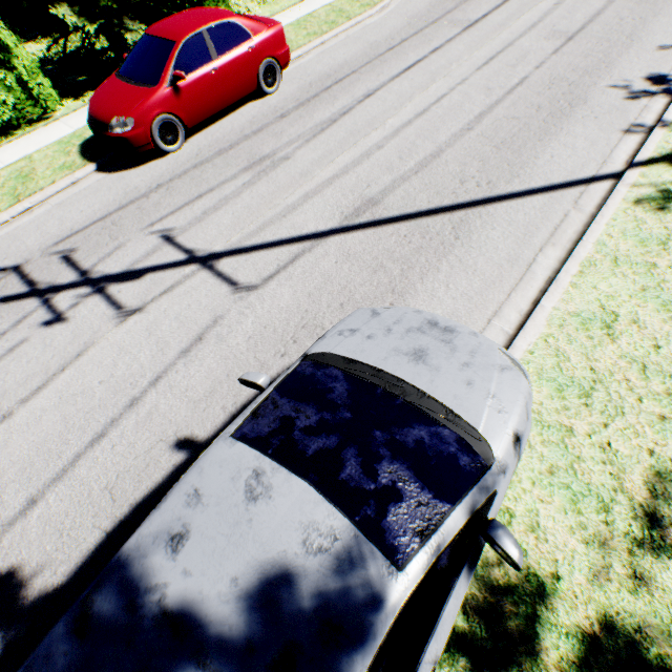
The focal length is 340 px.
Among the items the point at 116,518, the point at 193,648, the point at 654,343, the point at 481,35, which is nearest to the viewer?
the point at 193,648

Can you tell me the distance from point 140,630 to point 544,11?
48.4 ft

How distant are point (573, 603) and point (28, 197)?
1031 cm

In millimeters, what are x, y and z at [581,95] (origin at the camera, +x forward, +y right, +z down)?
(6824, 4980, -4894)

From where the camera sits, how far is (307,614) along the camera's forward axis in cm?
150

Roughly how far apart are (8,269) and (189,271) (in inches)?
134

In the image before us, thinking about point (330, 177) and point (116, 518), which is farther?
point (330, 177)

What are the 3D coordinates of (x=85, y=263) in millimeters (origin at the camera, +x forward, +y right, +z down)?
(5641, -4204, -1225)

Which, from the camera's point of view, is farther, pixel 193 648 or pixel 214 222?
pixel 214 222

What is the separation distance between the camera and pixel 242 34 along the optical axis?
24.1ft

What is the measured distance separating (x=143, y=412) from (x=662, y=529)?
5.19 meters

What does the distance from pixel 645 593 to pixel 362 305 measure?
12.1ft

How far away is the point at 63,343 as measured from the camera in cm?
472

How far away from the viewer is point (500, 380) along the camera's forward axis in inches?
104

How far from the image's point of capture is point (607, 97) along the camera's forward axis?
6680 millimetres

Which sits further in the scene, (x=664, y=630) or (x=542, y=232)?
(x=542, y=232)

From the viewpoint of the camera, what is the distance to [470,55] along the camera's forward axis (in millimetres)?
8398

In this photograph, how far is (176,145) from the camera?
7340 mm

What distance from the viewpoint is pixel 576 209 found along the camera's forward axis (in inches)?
200

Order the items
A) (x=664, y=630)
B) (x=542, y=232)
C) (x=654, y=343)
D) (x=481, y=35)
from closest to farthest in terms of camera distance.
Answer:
1. (x=664, y=630)
2. (x=654, y=343)
3. (x=542, y=232)
4. (x=481, y=35)

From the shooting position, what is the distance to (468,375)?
266cm

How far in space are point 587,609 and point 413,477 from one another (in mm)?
2001

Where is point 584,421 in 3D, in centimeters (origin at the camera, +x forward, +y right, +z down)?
(331, 244, 84)
